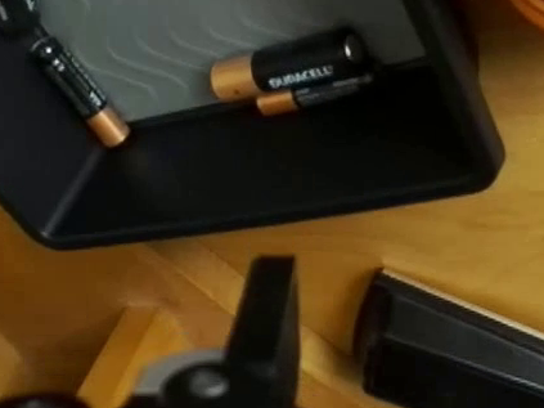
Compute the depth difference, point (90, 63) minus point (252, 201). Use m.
By about 0.045 m.

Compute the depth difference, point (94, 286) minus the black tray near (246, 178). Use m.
By about 0.114 m.

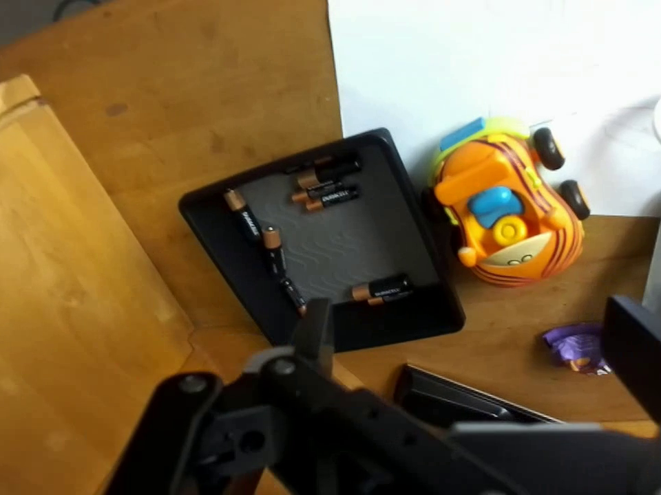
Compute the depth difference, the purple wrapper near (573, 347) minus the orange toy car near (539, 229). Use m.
By about 0.104 m.

